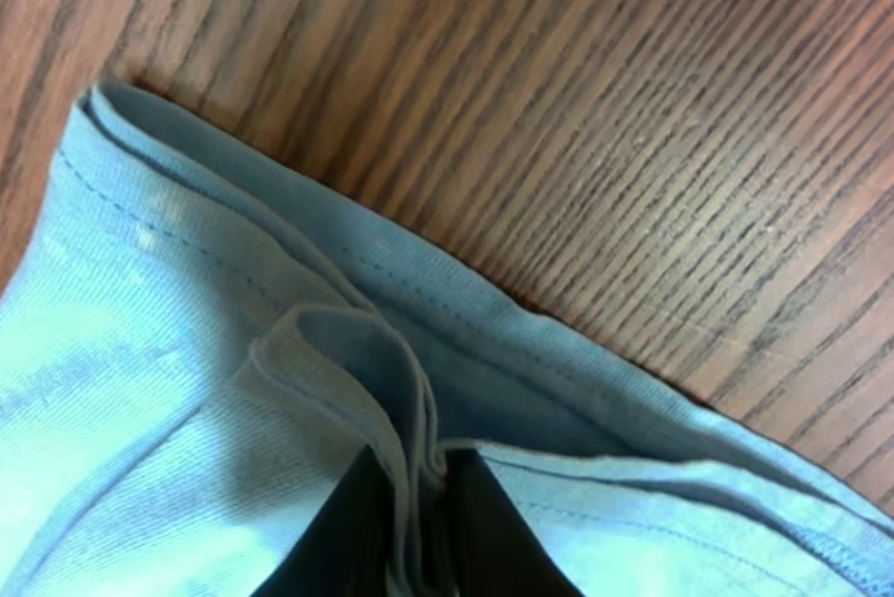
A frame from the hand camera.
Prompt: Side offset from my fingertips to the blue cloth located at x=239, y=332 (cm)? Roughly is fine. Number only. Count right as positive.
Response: -3

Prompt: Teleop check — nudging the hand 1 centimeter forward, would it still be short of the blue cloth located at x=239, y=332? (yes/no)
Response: Yes.

